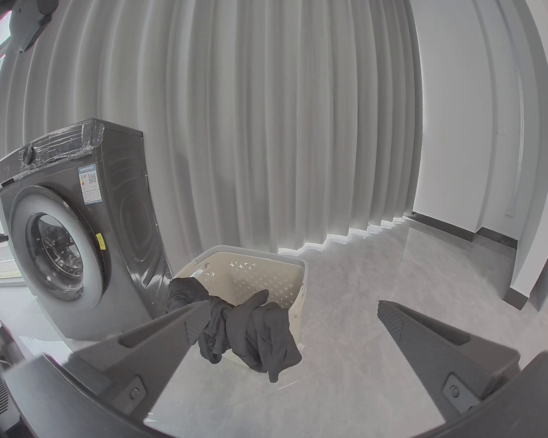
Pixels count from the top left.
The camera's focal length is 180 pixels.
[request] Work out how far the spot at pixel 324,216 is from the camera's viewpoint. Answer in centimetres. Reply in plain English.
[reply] Along the camera's viewing axis, the spot at pixel 324,216 is 123.8 cm out.
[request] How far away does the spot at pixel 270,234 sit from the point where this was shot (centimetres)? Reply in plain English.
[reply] Measured from the camera, the spot at pixel 270,234 is 112.9 cm away.
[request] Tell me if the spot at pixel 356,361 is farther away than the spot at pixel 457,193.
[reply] no
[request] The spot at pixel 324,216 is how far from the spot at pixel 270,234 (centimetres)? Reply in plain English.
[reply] In the real scene, the spot at pixel 270,234 and the spot at pixel 324,216 are separated by 40.4 cm, point to point.
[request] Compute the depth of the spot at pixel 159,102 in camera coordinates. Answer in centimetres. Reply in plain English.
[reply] The camera is separated from the spot at pixel 159,102 by 71.6 cm.
